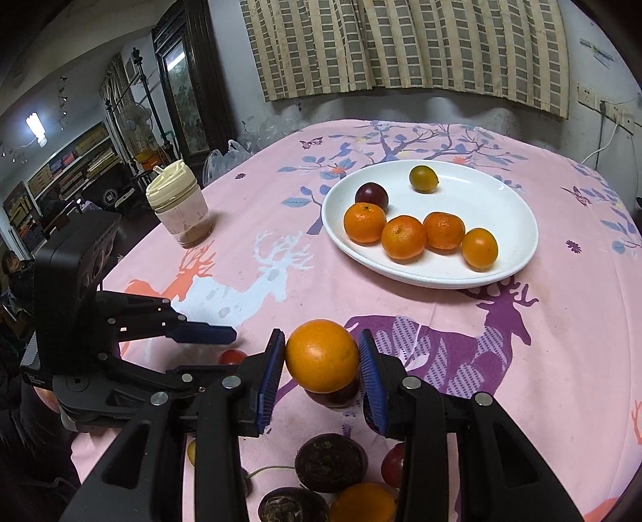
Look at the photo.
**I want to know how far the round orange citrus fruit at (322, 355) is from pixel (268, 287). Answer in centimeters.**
About 16.1 cm.

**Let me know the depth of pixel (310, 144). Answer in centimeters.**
Approximately 54.4 cm.

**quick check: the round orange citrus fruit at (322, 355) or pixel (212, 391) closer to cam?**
Pixel (212, 391), I think.

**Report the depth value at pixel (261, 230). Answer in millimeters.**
Roughly 332 mm.

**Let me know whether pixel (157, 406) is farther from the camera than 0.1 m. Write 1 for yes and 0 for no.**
0

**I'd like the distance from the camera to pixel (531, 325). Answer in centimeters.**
Roughly 15.5 cm from the viewpoint.

